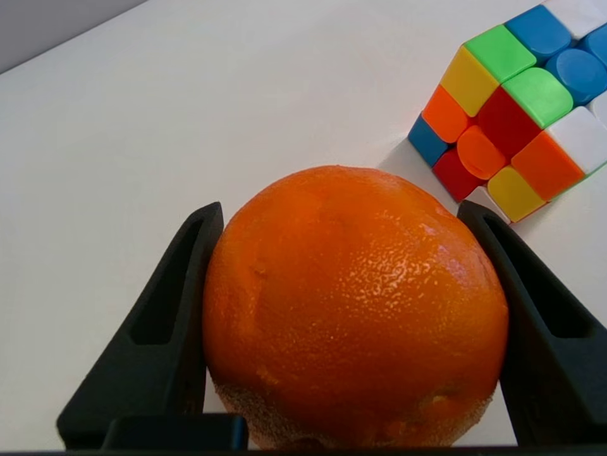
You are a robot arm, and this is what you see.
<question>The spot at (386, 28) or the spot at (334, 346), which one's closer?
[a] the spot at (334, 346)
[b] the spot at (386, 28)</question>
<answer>a</answer>
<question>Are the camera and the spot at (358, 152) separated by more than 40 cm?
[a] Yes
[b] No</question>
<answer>b</answer>
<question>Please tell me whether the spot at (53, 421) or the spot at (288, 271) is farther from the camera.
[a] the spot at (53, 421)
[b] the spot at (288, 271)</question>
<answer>a</answer>
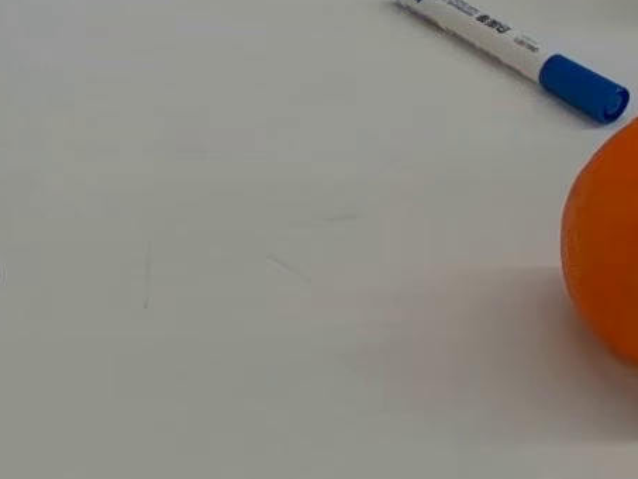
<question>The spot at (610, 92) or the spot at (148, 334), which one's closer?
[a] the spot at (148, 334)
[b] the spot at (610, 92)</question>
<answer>a</answer>
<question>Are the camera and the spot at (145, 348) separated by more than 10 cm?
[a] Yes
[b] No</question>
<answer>a</answer>
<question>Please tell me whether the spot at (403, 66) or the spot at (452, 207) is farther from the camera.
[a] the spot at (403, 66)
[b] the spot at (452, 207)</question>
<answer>a</answer>
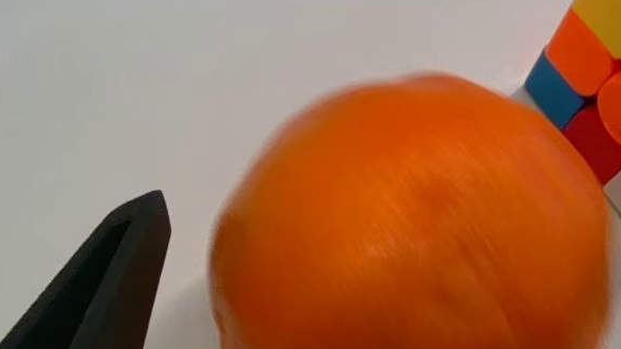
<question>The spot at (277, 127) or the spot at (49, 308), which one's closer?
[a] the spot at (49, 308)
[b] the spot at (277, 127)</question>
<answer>a</answer>
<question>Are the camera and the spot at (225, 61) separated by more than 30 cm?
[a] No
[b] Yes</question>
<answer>a</answer>
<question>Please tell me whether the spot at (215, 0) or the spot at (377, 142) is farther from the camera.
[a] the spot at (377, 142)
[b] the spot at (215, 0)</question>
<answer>b</answer>
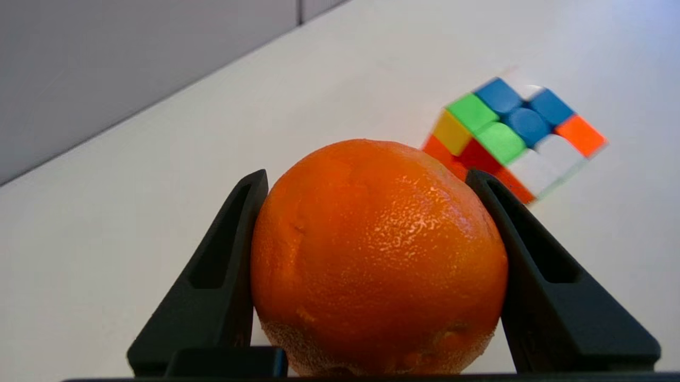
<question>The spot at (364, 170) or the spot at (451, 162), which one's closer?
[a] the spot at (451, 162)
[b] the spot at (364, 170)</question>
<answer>b</answer>
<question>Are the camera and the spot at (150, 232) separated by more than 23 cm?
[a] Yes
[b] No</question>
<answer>b</answer>
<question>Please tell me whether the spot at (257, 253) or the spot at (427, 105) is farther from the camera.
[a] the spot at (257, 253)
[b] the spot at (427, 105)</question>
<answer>b</answer>
